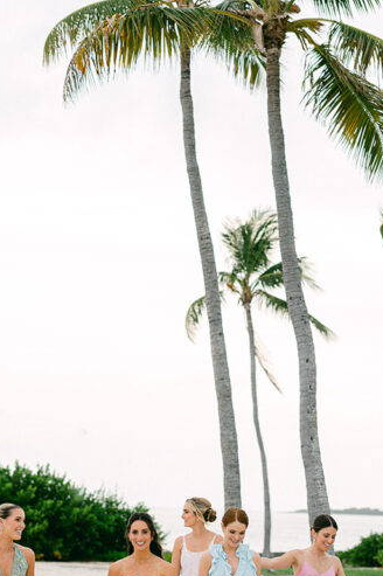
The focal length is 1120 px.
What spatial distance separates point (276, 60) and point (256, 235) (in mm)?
21384

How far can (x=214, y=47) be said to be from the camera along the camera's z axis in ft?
62.4

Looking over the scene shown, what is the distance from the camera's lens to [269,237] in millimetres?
37279

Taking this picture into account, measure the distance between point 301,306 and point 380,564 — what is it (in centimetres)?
2265

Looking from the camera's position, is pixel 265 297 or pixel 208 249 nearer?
pixel 208 249

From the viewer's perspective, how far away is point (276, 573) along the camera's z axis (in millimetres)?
35017

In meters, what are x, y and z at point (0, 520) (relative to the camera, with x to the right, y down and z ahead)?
(-1.46, 1.77, 8.60)

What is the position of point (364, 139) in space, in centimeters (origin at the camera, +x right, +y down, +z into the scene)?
(264, -226, 1715)

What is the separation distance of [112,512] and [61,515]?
1873 millimetres

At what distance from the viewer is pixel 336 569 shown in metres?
9.82

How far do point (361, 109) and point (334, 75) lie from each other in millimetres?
651

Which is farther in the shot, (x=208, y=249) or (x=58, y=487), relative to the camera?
(x=58, y=487)

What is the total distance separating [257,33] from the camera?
1609cm

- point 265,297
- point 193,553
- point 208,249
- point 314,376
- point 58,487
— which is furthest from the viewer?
point 265,297

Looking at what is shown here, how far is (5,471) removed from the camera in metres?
30.2

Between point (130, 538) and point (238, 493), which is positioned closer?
point (130, 538)

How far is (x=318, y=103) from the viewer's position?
16.9m

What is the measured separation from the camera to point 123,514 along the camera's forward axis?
103 ft

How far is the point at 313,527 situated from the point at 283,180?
6888 millimetres

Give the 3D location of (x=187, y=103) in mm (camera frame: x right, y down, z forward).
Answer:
(-66, -3070, 18525)

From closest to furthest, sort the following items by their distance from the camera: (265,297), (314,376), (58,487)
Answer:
(314,376) < (58,487) < (265,297)

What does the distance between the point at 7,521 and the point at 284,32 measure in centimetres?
972

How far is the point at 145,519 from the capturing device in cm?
877
